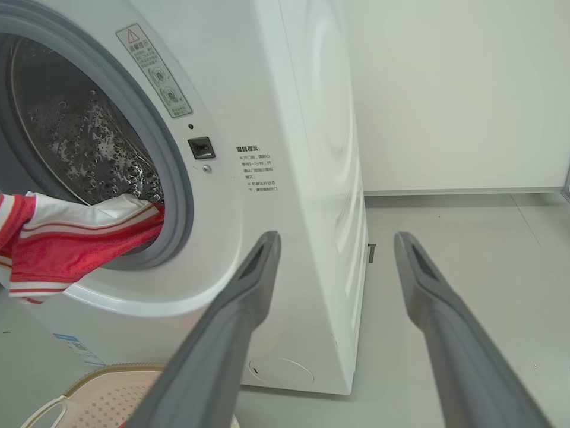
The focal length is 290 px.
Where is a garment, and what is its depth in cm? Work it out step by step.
Position in the image: (65, 238)
Opposite edges: (53, 294), (56, 198)
Size in the image = sqrt((56 - 53)^2 + (294 - 198)^2) = 96 px
Real size ≈ 10.5 cm
Distance = focal length * real size / size in the image = 290 * 10.5 / 96 = 31.7 cm
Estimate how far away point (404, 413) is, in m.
0.513
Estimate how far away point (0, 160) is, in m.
0.398
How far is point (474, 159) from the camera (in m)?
0.863
